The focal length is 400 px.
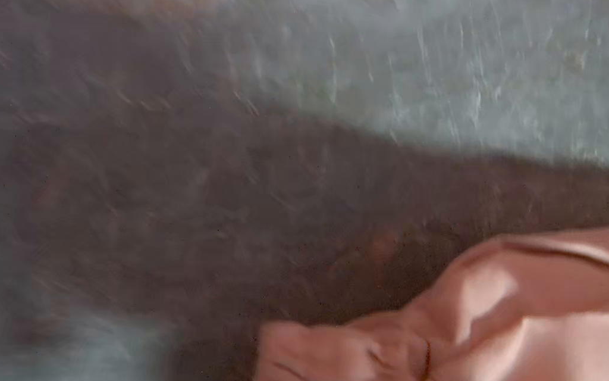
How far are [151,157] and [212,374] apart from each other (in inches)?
2.90

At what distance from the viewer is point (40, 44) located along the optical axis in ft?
0.387

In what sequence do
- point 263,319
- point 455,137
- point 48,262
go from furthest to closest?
point 455,137, point 263,319, point 48,262

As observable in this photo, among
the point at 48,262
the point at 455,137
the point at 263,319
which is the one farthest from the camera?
the point at 455,137

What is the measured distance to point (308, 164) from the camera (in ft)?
0.515

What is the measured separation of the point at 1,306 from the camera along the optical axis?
0.111 m

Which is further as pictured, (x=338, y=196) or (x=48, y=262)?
(x=338, y=196)

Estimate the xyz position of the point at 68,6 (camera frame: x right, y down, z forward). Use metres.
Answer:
(-0.069, -0.050, 0.122)

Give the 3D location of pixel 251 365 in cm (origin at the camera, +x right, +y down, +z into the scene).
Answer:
(-2.0, 6.2, 14.5)

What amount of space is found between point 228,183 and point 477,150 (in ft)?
0.409

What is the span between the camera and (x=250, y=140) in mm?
147

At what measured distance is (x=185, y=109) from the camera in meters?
0.136

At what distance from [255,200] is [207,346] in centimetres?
5.2

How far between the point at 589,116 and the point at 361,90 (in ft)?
0.516

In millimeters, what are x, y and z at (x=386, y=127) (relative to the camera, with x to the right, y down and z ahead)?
(34, -24, 174)

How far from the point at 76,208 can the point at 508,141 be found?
0.195 meters

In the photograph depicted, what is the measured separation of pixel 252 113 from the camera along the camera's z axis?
0.482 feet

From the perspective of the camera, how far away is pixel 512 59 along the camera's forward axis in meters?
0.210

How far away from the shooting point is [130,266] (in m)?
0.127

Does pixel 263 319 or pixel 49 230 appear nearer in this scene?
pixel 49 230

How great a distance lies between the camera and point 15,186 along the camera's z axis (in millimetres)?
114

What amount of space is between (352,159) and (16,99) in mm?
115
